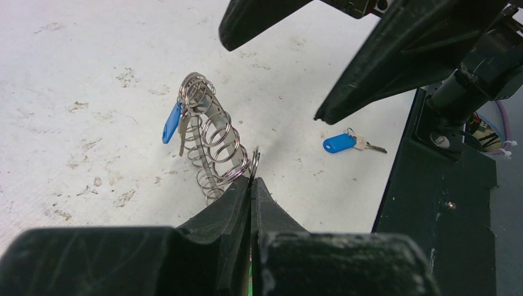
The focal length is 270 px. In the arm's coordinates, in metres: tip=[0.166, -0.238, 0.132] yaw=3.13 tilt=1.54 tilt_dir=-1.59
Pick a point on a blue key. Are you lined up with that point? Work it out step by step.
Blue key: pixel (342, 142)
Spot straight below the gripper: (225, 249)
Gap right in the picture ≈ 0.139 m
Gap up in the picture ≈ 0.147 m
Picture right, in the arm's axes = (cos(yaw), sin(yaw)) = (cos(3.13), sin(3.13)) = (-1.000, 0.012)
Picture up, in the arm's axes = (-sin(yaw), cos(yaw)) = (-0.012, -1.000)
Move = gap right · picture right + gap up · picture up = 0.139 · (-1.000, 0.012) + 0.147 · (-0.012, -1.000) = (-0.141, -0.145) m
Goal = tip + move = (0.166, -0.238) + (-0.141, -0.145) = (0.025, -0.383) m
Distance to move = √((-0.141)² + (-0.145)²) = 0.202 m
Lined up (within 0.02 m)? 0.202 ≥ 0.02, so no
